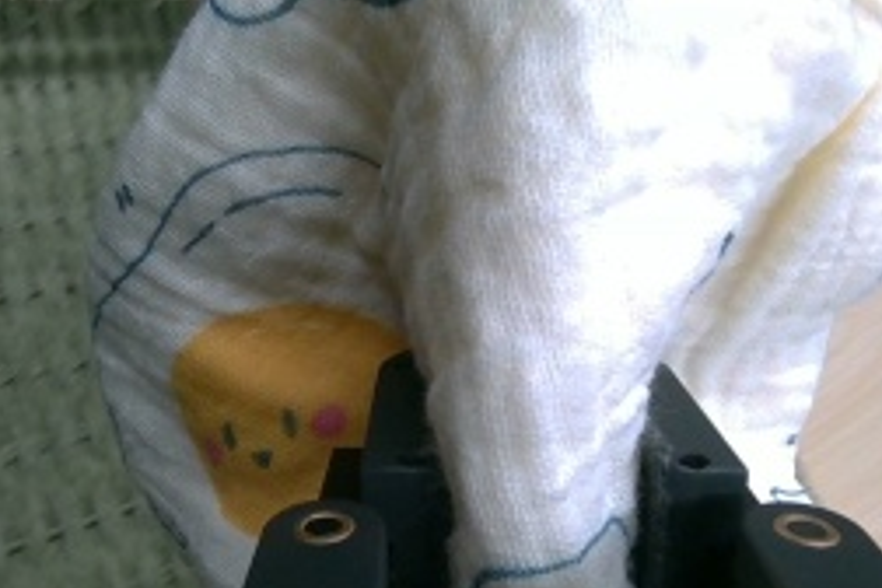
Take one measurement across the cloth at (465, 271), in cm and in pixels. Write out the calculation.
Physical span ≈ 11.7 cm
Opposite edges: (144, 112), (796, 435)
Span in pixels = √((796 - 144)² + (435 - 112)²) = 728 px
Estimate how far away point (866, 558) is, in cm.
6.9
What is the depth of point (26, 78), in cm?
26.5
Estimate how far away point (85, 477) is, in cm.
22.9
